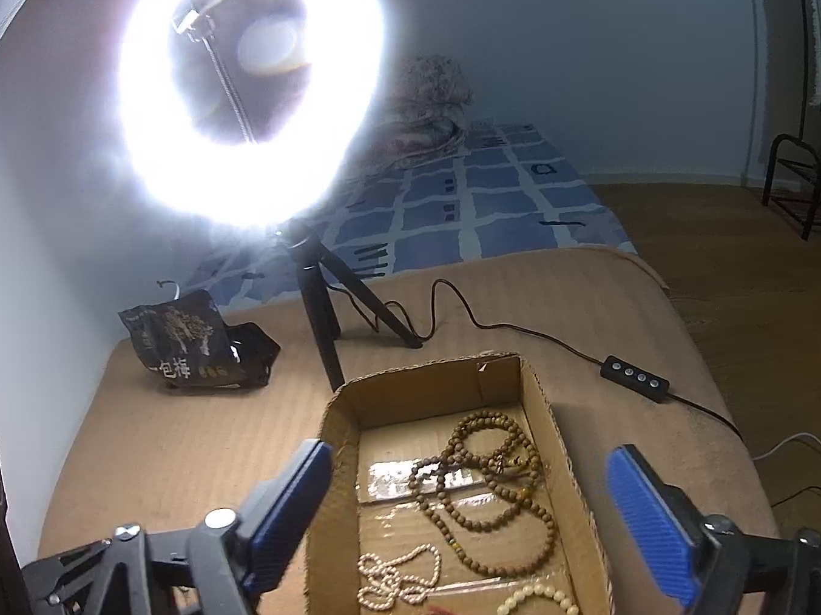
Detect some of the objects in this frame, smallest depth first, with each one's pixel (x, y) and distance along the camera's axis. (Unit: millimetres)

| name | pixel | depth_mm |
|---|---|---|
| pearl necklace | [386, 584] | 229 |
| brown wooden bead necklace | [513, 471] | 285 |
| black inline remote control | [655, 387] | 316 |
| black snack bag | [185, 339] | 374 |

